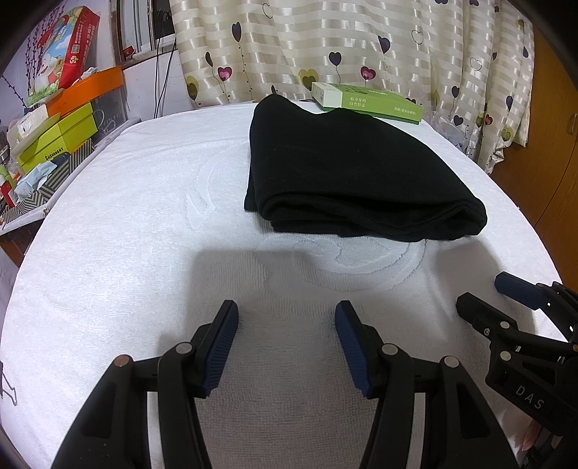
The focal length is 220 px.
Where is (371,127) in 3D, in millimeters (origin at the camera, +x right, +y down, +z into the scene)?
(95, -133, 204)

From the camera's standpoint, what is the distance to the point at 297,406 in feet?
0.253

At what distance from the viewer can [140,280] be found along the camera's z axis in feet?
0.393

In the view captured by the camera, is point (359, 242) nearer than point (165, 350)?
No

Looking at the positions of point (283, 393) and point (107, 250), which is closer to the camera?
point (283, 393)

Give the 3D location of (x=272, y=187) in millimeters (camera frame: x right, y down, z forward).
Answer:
(-7, -33, 116)

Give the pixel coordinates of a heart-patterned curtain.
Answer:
(361, 47)

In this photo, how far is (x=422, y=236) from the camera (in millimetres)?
140

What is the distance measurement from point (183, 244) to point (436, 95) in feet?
2.754

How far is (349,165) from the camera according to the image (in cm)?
13.7

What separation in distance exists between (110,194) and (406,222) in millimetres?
289

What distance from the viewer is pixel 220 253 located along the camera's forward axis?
13.5cm

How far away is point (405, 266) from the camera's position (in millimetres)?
129

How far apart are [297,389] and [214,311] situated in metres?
0.058

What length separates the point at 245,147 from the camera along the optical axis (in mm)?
239

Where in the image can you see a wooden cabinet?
[542, 152]

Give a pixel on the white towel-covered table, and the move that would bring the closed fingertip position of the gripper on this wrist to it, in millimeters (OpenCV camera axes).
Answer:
(126,224), offset (-137, -56, 26)

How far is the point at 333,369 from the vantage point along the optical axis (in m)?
0.090

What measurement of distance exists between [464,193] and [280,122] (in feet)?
0.558

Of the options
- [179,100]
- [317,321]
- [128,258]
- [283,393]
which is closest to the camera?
[283,393]
